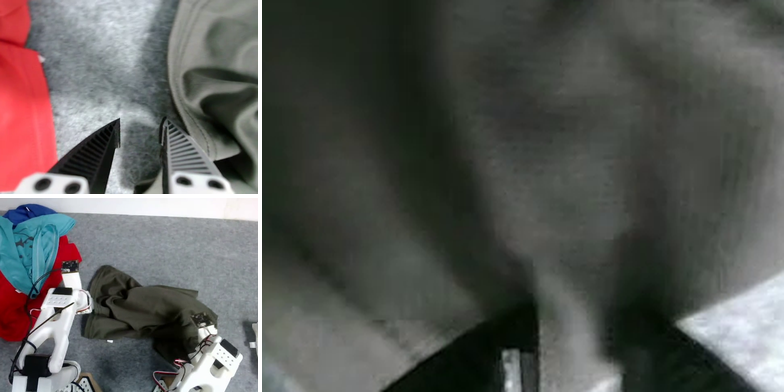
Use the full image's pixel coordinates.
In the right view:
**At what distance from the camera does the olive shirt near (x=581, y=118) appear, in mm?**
Somewhere near 101 mm.

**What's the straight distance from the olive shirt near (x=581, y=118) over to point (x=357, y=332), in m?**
It's about 0.048 m.

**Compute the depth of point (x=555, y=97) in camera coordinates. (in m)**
The depth is 0.101 m.

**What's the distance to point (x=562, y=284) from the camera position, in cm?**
Approximately 11.1 cm.

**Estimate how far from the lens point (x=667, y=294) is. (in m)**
0.110 m.

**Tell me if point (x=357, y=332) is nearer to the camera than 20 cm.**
Yes

